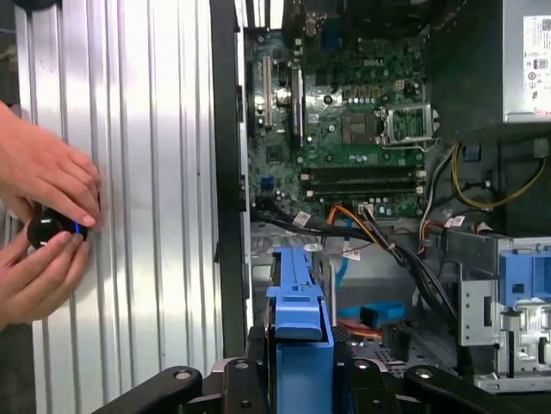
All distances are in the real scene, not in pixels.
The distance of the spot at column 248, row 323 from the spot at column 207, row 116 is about 28.5 cm.
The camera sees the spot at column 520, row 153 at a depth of 41.7 cm.
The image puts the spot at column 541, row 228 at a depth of 38.6 cm.
